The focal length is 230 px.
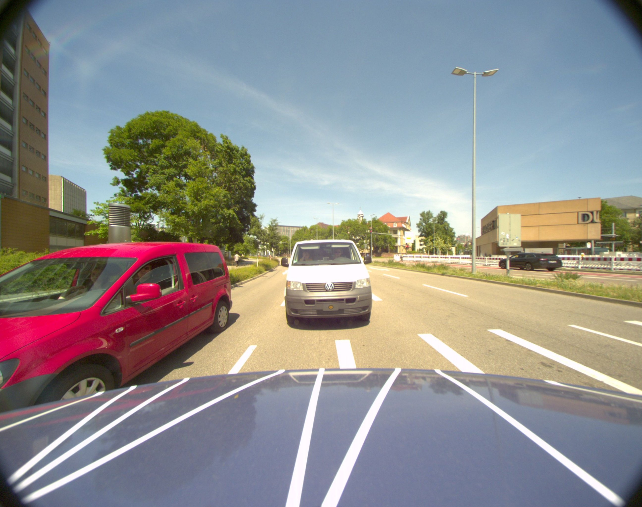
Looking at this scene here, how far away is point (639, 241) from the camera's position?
2038 cm

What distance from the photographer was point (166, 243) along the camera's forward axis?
3453 cm

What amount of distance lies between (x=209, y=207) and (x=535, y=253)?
1455 inches

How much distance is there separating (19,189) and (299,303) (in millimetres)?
51920

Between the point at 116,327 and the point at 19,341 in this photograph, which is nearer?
the point at 19,341

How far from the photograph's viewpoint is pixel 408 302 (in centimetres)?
761

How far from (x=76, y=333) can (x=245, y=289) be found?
9.54 metres

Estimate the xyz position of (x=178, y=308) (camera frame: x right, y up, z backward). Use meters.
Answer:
(-2.10, -0.77, -3.30)

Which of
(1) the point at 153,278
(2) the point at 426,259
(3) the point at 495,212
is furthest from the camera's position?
(2) the point at 426,259

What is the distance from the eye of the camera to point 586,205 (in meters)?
25.7

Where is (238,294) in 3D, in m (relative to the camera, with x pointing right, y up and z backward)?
(-3.68, -1.69, -9.93)

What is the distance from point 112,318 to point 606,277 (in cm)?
2244

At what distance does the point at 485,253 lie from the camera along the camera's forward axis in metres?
36.8

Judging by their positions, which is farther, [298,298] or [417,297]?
[417,297]

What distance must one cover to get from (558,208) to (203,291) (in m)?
38.2

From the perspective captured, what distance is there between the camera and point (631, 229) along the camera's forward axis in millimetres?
73804

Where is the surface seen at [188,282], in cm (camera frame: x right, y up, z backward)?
(-225, -45, -379)

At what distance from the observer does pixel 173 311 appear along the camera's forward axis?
10.4ft

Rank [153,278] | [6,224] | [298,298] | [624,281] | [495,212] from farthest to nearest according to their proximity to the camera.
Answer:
[495,212] → [6,224] → [624,281] → [298,298] → [153,278]

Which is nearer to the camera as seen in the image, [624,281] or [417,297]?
[417,297]

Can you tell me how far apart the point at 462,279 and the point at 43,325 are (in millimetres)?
14552

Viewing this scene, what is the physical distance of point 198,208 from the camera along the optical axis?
28.3 feet

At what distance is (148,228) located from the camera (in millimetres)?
35394
